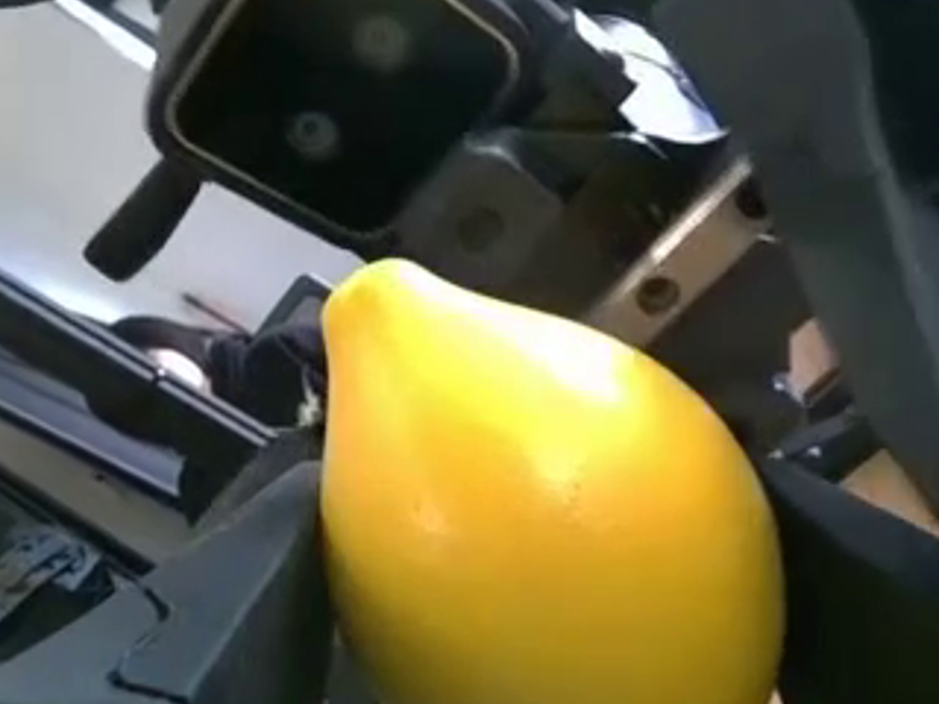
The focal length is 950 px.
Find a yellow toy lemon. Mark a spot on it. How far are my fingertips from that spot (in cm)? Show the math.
Where the fingertips would meet: pixel (557, 492), depth ≈ 10.9 cm
Yellow toy lemon: pixel (541, 555), depth ≈ 7.9 cm
Ahead = object depth − fingertip depth = 7.9 − 10.9 = -3.0 cm
Right of the fingertips ≈ -0.4 cm
Down from the fingertips ≈ 0.0 cm
Distance = √(ahead² + right² + down²) = √((-3.0)² + (-0.4)² + 0.0²) = 3.0 cm
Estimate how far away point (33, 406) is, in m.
2.555
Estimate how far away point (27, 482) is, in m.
2.677
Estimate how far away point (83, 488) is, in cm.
270.3
